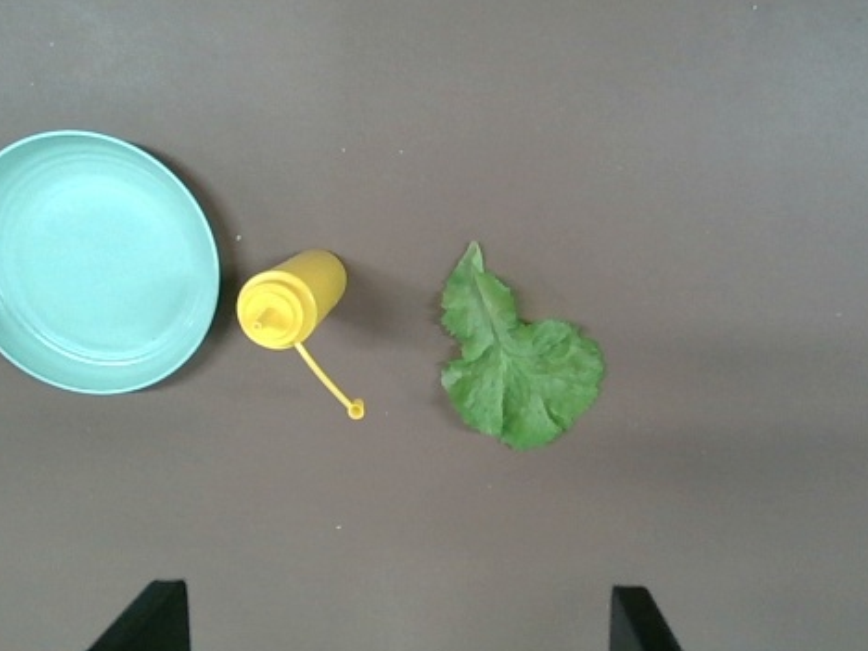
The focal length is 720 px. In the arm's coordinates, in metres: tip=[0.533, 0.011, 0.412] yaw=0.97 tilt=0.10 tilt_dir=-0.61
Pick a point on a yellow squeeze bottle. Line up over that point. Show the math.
Yellow squeeze bottle: at (286, 301)
Spot straight below the gripper: (434, 304)
Offset right in the image ≈ -0.082 m
Offset up in the image ≈ 0.029 m
Image right, in the arm's axes = (cos(yaw), sin(yaw)) = (cos(0.97), sin(0.97)) = (0.565, 0.825)
Image up, in the arm's axes = (-sin(yaw), cos(yaw)) = (-0.825, 0.565)
Move = offset right · image right + offset up · image up = -0.082 · (0.565, 0.825) + 0.029 · (-0.825, 0.565) = (-0.070, -0.051) m
New position = tip + move = (0.533, 0.011) + (-0.070, -0.051) = (0.463, -0.040) m
Length of the move = √((-0.070)² + (-0.051)²) = 0.087 m
Already lined up (within 0.02 m)? 0.087 ≥ 0.02, so no
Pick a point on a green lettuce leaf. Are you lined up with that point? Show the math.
Green lettuce leaf: at (525, 379)
Spot straight below the gripper: (434, 304)
Offset right in the image ≈ 0.072 m
Offset up in the image ≈ -0.059 m
Image right, in the arm's axes = (cos(yaw), sin(yaw)) = (cos(0.97), sin(0.97)) = (0.565, 0.825)
Image up, in the arm's axes = (-sin(yaw), cos(yaw)) = (-0.825, 0.565)
Move = offset right · image right + offset up · image up = 0.072 · (0.565, 0.825) + (-0.059) · (-0.825, 0.565) = (0.089, 0.026) m
New position = tip + move = (0.533, 0.011) + (0.089, 0.026) = (0.622, 0.037) m
Length of the move = √(0.089² + 0.026²) = 0.093 m
Lined up (within 0.02 m)? 0.093 ≥ 0.02, so no
